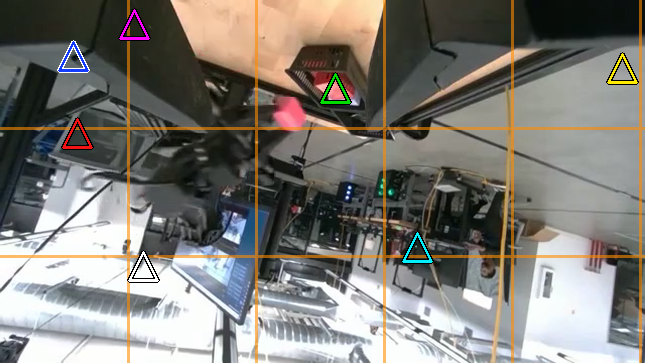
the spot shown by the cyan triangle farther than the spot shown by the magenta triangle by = 4.588 meters
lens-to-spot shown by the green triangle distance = 0.549 meters
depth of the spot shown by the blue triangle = 0.059 meters
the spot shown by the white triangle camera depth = 5.390 meters
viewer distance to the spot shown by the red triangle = 1.685 meters
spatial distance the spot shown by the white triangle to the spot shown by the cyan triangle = 4.420 meters
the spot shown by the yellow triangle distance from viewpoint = 1.615 meters
